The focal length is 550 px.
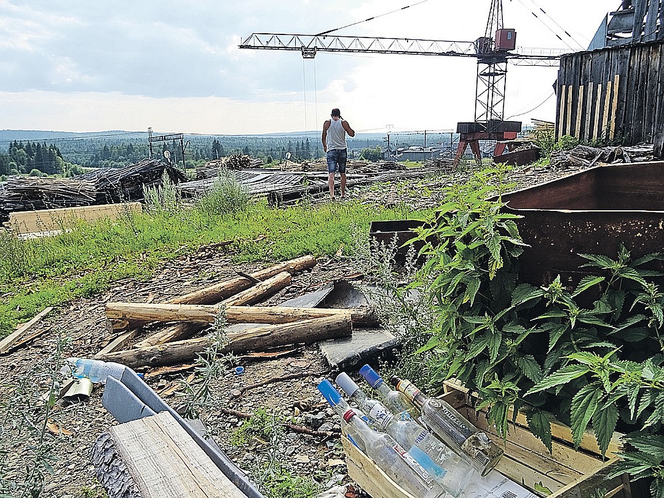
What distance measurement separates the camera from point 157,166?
1862 centimetres

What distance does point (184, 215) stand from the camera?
10.7 m

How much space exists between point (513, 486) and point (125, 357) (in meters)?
3.20

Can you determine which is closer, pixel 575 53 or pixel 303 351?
pixel 303 351

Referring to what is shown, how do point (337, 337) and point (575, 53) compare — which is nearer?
point (337, 337)

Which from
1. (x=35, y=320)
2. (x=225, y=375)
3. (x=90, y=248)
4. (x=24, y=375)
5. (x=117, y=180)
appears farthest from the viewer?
(x=117, y=180)

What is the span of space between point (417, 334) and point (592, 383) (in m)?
1.71

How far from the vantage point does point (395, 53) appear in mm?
38688

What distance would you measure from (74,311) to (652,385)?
5.77 metres

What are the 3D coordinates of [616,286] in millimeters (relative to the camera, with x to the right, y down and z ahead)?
(1151, 153, 2213)

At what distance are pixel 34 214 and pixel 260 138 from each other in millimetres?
35627

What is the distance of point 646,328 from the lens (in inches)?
83.7

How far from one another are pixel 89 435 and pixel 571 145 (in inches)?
495

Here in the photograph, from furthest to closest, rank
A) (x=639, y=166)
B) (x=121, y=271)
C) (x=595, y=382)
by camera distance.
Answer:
(x=121, y=271) > (x=639, y=166) > (x=595, y=382)

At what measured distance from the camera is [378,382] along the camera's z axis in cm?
279

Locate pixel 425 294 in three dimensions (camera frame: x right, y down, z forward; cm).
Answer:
(55, 27, 322)

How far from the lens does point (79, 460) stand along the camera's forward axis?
325 cm

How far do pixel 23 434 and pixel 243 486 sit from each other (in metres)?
1.80

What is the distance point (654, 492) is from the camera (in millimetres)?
1832

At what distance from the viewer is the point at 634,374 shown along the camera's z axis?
193 cm

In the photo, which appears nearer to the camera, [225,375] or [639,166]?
[639,166]

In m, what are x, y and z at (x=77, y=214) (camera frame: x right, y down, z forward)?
(-5.90, -0.79, 12.69)

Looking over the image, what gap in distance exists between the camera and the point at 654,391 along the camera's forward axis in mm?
1898
